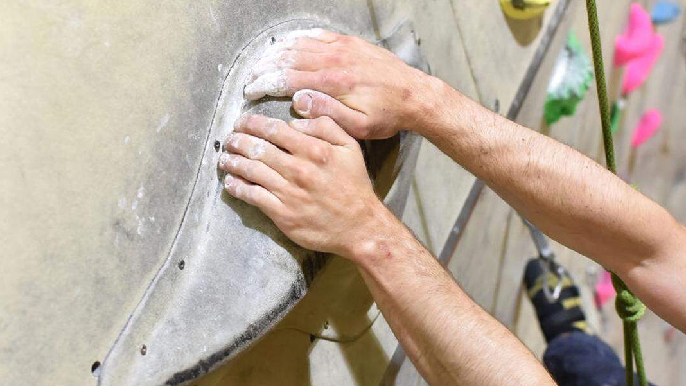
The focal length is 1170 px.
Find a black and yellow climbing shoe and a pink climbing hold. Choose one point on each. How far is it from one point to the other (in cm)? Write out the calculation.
Black and yellow climbing shoe: at (554, 302), depth ≈ 237.3 cm
Pink climbing hold: at (642, 65), depth ≈ 274.7 cm
Offset across the image ≈ 60.5 cm
Depth offset = 274.7 - 237.3 = 37.4 cm
Distance = sqrt(offset across the image^2 + depth offset^2) = sqrt(60.5^2 + 37.4^2) = 71.1 cm
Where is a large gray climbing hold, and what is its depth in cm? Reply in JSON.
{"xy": [227, 266], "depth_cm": 136.4}
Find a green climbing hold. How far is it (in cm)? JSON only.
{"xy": [568, 81], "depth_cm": 224.9}
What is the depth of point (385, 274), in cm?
139.4
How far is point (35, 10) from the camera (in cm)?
121.6
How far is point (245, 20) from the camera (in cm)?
140.9
